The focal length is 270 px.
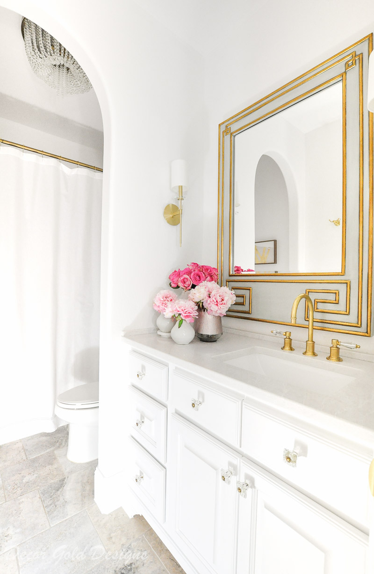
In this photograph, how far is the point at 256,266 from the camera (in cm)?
141

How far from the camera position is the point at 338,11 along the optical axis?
3.60 feet

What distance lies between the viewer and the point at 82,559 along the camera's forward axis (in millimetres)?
1114

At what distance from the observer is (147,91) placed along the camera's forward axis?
145 cm

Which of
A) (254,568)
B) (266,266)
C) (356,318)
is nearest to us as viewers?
(254,568)

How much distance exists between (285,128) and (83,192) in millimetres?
1572

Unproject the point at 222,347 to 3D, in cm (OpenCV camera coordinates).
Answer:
(16, 26, 119)

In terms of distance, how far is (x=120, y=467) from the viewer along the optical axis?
139cm

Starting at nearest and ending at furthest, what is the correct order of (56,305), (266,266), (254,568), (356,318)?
(254,568) → (356,318) → (266,266) → (56,305)

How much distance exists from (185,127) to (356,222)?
1.12m

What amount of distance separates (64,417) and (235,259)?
4.54 ft

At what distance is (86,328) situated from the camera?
2246 mm

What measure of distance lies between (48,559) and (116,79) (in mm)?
2139

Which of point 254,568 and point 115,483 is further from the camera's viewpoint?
point 115,483

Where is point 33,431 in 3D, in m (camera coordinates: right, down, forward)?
(-1.12, 1.05, 1.99)

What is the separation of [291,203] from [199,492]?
121 centimetres

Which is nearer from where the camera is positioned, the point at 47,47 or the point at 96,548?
the point at 96,548

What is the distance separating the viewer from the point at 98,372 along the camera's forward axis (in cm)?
238

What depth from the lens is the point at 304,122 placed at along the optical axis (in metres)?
1.21

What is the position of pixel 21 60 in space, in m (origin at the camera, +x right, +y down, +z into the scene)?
(-1.01, -1.38, 1.66)

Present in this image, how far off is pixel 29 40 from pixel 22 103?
66 centimetres

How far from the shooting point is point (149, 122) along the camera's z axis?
1.46 m

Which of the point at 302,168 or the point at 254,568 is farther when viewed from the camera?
the point at 302,168
